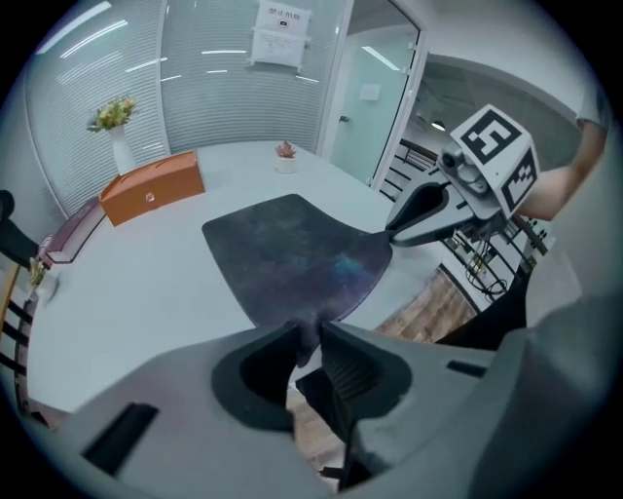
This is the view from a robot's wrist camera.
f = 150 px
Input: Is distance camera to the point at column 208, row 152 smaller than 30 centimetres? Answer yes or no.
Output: no
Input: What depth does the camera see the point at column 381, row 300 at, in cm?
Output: about 17 centimetres
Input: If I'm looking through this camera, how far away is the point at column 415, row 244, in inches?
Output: about 6 inches
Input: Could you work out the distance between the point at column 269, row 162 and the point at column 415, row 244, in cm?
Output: about 51 centimetres
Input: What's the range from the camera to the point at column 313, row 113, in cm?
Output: about 87 centimetres
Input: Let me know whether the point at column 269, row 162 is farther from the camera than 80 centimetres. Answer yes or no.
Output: no
